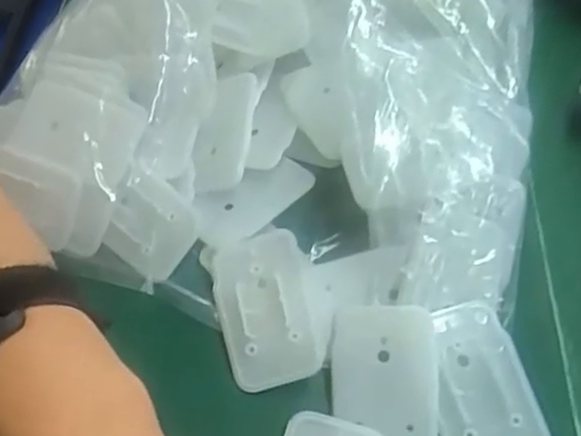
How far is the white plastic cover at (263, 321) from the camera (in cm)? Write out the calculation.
Opposite edges: (256, 235), (292, 382)
Actual size ≈ 6.8 cm
Size in the image = √((292 - 256)² + (382 - 235)²) = 151 px
Focal length ≈ 680 px
Distance from the camera = focal length × actual size / size in the image = 680 × 6.8 / 151 = 30.6 cm
